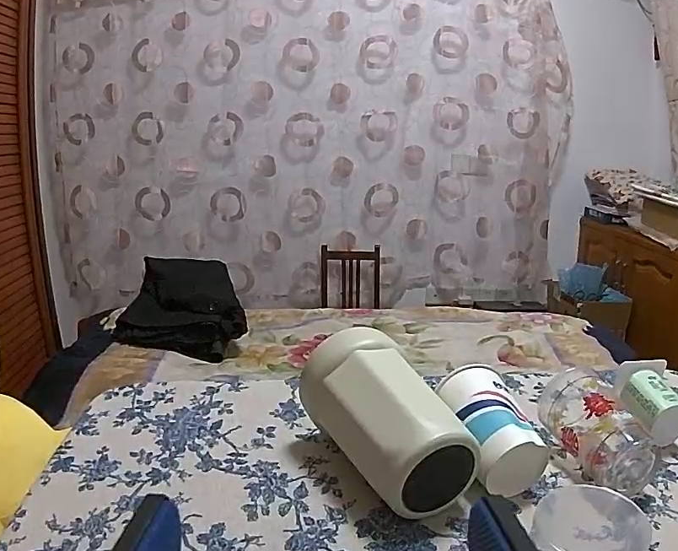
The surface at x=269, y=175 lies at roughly 6.9 feet from the camera.
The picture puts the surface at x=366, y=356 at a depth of 1.2 feet.
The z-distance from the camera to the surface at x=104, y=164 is 6.6 feet.
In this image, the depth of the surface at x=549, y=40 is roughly 6.7 feet.
